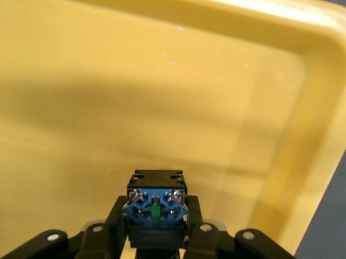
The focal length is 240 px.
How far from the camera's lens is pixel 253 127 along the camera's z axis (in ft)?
0.540

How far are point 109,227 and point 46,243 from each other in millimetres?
29

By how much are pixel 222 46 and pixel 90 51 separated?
8.3 centimetres

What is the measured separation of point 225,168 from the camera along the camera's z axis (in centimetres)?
17.5

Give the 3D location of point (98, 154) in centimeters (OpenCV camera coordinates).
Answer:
(-5.4, 1.8, 17.4)

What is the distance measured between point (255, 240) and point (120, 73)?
121mm

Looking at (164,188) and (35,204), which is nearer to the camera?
(164,188)

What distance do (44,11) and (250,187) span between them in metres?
0.182

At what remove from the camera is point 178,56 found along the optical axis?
151 millimetres

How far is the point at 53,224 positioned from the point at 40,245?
0.105 metres

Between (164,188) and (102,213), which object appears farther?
(102,213)

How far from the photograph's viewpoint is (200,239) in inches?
4.22

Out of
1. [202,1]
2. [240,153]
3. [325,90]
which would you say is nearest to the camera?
[202,1]

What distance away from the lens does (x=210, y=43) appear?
0.488ft

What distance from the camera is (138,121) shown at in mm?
165

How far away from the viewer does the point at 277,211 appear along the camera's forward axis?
0.548 ft

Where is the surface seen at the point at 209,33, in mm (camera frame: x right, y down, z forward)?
(23, -59, 147)

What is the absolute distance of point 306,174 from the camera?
148 millimetres

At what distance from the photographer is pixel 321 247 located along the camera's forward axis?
197mm

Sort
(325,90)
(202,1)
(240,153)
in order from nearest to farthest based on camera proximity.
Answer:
1. (202,1)
2. (325,90)
3. (240,153)

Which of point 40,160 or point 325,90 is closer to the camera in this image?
point 325,90

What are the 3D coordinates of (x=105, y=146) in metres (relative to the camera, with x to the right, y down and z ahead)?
(-0.048, 0.012, 0.172)

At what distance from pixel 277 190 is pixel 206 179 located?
0.050 meters
